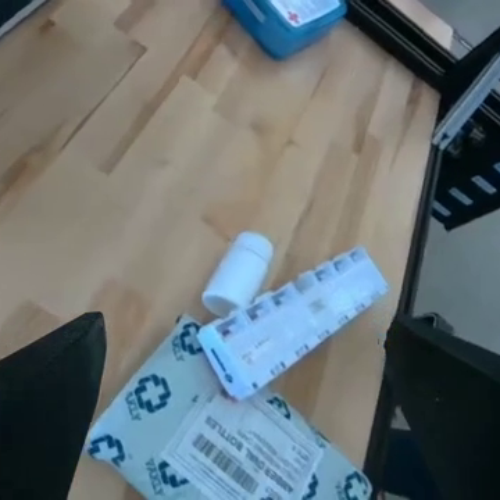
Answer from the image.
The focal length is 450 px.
[INFO] the organiser @ x=296, y=318 left/right of gripper: right
[INFO] vertical fingertip jog to the carton @ x=222, y=447 in wrist frame: down: 175 mm
[INFO] fingers to the organiser @ x=296, y=318 forward along the gripper's axis: 221 mm
